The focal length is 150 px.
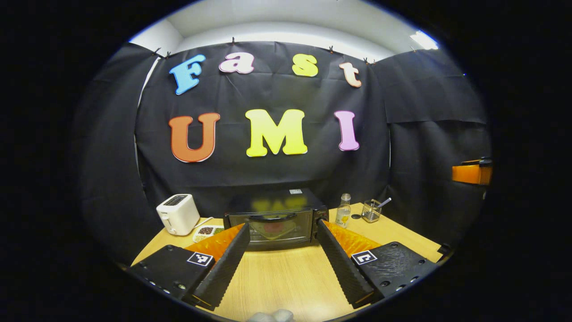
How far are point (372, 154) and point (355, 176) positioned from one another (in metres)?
0.22

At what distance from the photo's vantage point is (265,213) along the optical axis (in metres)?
0.36

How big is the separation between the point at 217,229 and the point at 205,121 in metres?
0.59

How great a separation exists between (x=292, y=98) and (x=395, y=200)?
1.05 metres

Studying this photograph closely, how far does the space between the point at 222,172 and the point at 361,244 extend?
0.68 metres

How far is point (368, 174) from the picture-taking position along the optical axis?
0.86 metres

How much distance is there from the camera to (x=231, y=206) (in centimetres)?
40.4

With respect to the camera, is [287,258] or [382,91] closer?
[287,258]

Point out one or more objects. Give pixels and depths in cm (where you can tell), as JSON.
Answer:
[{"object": "desk", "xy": [286, 277]}, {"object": "electric oven", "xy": [273, 222], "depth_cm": 35.5}]

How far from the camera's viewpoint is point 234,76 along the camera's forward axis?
0.66 meters

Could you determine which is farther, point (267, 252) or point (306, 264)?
point (267, 252)

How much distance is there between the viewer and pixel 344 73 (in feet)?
2.59

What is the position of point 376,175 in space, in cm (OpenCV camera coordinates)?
(65.3, 9.2, 87.7)

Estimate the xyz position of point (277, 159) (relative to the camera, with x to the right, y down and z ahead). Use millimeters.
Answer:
(-38, -25, 731)

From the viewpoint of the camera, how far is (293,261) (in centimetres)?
34.8

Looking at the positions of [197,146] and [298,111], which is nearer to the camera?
[197,146]

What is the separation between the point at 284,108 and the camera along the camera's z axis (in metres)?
0.76

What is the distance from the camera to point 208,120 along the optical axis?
636 millimetres
